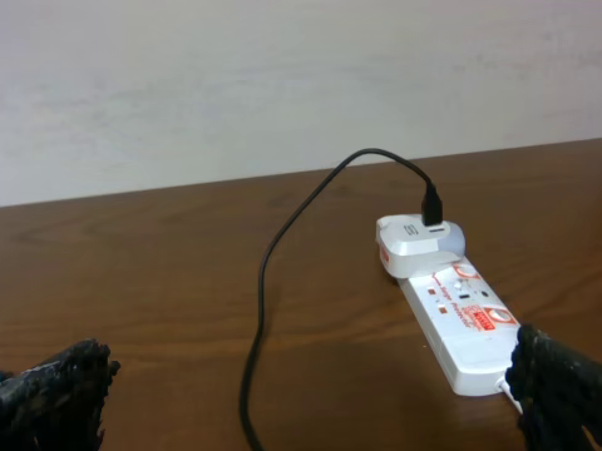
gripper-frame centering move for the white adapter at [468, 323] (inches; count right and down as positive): (+5, +5)
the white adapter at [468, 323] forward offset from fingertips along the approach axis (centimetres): 16
